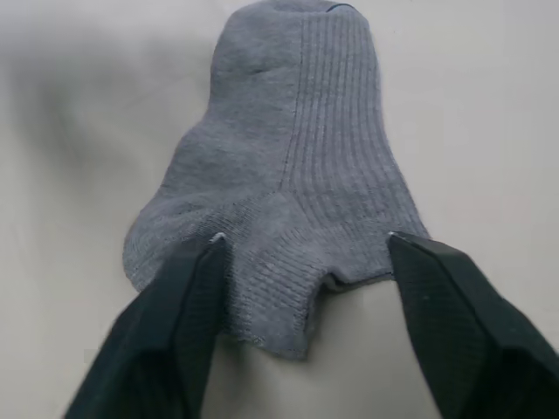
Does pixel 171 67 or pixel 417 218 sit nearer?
pixel 417 218

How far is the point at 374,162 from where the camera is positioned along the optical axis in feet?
0.405

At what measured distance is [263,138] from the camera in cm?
13.3

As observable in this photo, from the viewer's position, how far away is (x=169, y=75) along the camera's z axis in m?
0.180

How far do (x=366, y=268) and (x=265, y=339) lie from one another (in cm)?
3.5

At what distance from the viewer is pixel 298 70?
0.147 metres

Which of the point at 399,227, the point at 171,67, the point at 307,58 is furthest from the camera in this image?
the point at 171,67

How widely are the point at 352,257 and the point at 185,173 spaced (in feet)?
0.220

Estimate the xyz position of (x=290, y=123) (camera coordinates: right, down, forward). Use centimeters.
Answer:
(0.5, -3.4, 13.5)

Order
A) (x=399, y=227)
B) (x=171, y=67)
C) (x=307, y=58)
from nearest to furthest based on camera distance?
(x=399, y=227) → (x=307, y=58) → (x=171, y=67)

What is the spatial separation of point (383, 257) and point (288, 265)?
3.0 cm

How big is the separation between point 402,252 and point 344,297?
20 mm

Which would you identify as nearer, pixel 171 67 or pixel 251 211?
pixel 251 211

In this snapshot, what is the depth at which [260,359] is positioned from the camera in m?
0.087

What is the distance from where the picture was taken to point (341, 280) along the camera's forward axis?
0.307 ft

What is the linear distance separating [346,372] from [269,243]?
0.127ft

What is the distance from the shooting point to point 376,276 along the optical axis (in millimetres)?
98

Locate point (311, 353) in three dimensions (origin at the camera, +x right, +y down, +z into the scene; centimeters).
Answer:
(0.8, 3.7, 8.7)

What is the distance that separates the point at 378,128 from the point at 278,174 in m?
0.047

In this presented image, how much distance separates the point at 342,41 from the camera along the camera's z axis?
157 millimetres

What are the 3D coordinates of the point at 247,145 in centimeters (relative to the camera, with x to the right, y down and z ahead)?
(-1.2, -2.5, 13.1)

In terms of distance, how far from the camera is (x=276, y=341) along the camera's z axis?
87 mm
